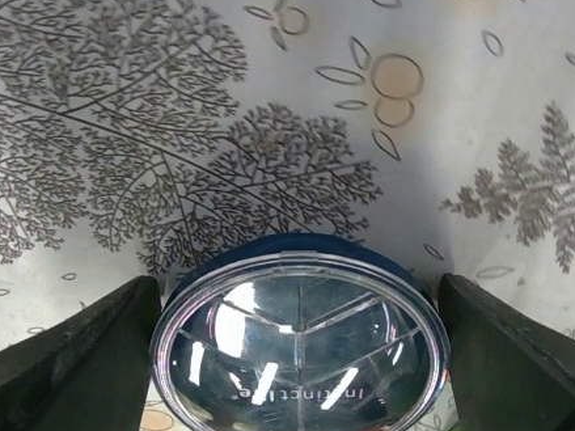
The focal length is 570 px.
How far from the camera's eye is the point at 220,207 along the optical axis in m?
0.138

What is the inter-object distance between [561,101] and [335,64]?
0.050 meters

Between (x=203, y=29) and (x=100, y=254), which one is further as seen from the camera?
(x=100, y=254)

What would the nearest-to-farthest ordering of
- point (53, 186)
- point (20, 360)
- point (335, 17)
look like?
point (20, 360) → point (335, 17) → point (53, 186)

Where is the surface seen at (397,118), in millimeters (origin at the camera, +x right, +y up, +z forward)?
(24, 21, 124)

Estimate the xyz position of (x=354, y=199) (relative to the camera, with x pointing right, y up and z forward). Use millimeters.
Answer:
(16, 4, 136)

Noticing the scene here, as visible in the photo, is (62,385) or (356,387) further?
(356,387)

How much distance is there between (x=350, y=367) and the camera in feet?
0.464

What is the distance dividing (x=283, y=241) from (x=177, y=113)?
0.127 ft

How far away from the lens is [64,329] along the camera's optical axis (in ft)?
0.352

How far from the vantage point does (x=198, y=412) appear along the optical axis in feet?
0.479

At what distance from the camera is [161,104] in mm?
124

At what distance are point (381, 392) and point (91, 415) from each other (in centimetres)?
7.2

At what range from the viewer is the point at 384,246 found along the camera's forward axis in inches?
5.64

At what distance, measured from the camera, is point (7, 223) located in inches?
5.61

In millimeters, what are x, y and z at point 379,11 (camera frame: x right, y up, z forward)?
(18, 41, 112)

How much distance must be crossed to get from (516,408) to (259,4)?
9.0 centimetres

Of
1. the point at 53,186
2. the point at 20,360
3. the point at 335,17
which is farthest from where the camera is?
the point at 53,186

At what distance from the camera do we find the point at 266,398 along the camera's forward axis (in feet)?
0.477

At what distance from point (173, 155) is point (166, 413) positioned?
9.2 cm

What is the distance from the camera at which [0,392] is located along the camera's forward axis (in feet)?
0.255

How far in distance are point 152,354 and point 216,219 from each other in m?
0.037

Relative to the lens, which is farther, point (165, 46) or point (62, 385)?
point (165, 46)
